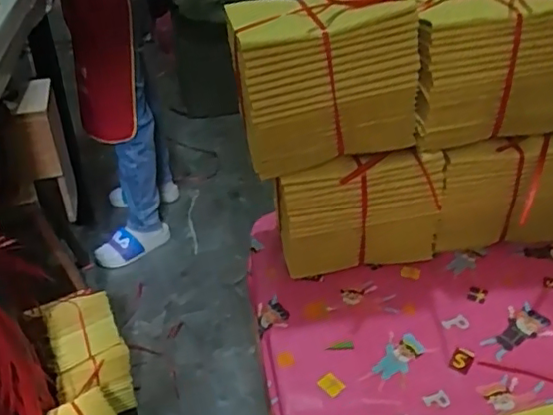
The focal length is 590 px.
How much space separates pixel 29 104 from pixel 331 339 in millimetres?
940

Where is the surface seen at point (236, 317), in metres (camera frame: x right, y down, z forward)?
(-0.108, 0.297, 1.618)

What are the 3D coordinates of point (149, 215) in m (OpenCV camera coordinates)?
(-0.371, 0.024, 1.745)

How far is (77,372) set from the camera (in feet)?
4.31

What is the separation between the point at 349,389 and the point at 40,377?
828 millimetres

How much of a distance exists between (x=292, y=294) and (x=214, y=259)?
44.60 inches

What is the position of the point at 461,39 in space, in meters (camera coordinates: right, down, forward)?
(0.168, -0.152, 0.531)

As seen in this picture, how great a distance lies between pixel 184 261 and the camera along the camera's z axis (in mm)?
1782

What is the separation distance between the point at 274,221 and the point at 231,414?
808mm

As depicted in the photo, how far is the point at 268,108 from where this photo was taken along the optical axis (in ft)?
1.75

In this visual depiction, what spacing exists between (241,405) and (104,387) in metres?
0.31

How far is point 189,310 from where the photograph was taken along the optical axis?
1.59 meters

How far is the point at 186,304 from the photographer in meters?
1.62

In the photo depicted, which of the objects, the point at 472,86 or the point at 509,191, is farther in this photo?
the point at 509,191

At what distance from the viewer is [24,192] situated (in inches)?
48.80

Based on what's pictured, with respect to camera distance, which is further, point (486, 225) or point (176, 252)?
point (176, 252)

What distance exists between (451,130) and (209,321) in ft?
3.77

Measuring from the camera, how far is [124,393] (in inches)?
52.54

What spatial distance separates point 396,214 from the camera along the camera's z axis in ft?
1.98

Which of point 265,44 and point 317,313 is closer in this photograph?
point 265,44

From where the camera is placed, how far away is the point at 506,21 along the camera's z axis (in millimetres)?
529

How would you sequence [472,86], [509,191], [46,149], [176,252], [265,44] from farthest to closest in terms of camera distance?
[176,252]
[46,149]
[509,191]
[472,86]
[265,44]

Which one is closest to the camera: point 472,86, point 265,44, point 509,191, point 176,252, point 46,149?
point 265,44
